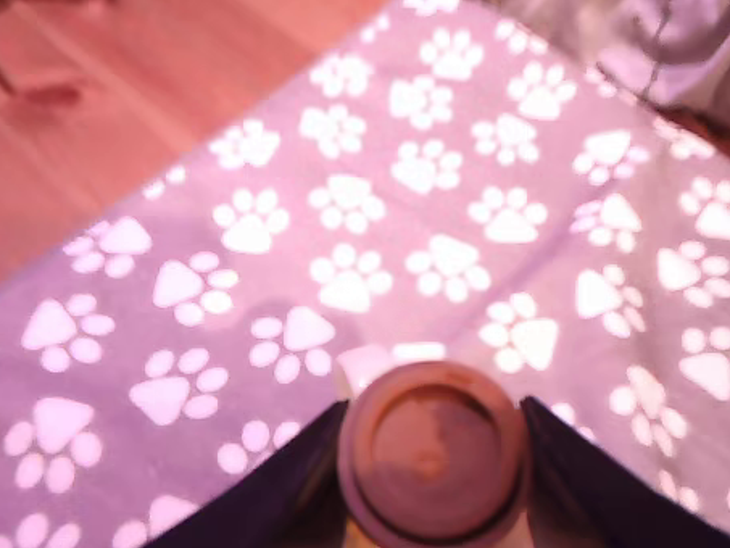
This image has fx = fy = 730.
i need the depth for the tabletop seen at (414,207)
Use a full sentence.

The photo places the tabletop seen at (414,207) at a depth of 0.321 m.

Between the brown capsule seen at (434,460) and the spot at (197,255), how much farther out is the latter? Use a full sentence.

Measured from the camera, the spot at (197,255) sits behind the brown capsule seen at (434,460) by 0.191 m.

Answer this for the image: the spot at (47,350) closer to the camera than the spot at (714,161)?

Yes.

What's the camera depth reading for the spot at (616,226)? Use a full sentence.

Measured from the camera, the spot at (616,226) is 0.306 m away.

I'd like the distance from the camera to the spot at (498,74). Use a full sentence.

The spot at (498,74) has a depth from the camera of 0.367 m.

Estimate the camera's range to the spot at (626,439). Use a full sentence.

The spot at (626,439) appears at a camera distance of 0.252 m.

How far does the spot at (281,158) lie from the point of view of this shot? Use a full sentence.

From the lens, the spot at (281,158) is about 0.334 m away.

